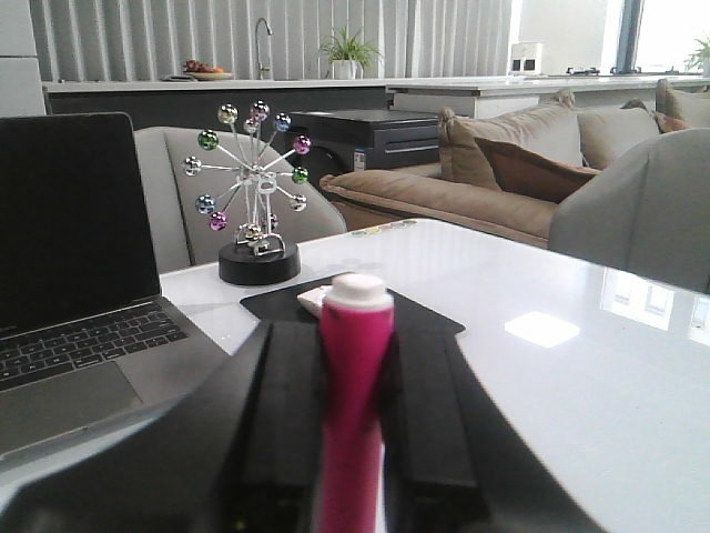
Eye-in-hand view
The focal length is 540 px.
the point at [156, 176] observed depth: 86.4 cm.
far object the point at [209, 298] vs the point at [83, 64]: The point at [83, 64].
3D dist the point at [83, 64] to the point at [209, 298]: 320.0 cm.
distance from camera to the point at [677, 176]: 84.1 cm.
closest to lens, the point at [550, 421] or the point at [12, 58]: The point at [550, 421].
